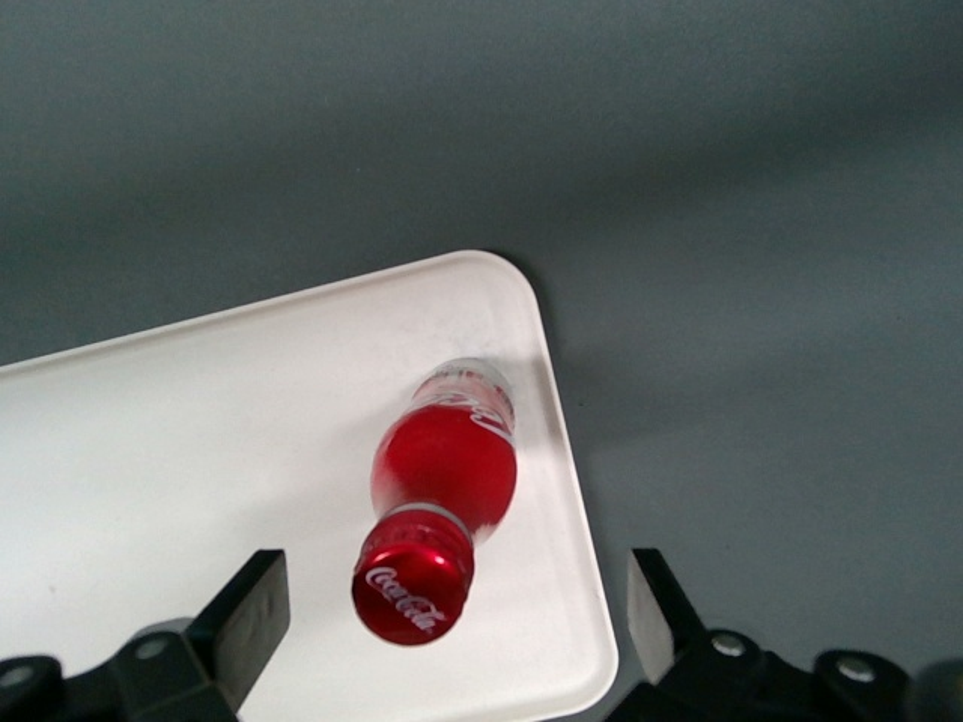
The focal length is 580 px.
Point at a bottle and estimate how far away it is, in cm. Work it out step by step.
Location: (443, 470)
Edges: (370, 485), (502, 517)
Span in the image = √((502 - 370)² + (517 - 485)²) = 136 px
Physical span ≈ 4.6 cm
Distance from the camera = focal length · physical span / span in the image = 580 · 4.6 / 136 = 19.6 cm
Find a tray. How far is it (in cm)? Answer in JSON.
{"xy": [175, 450], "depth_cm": 30.5}
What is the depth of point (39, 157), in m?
0.283
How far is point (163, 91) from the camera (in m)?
0.279
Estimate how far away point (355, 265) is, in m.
0.292
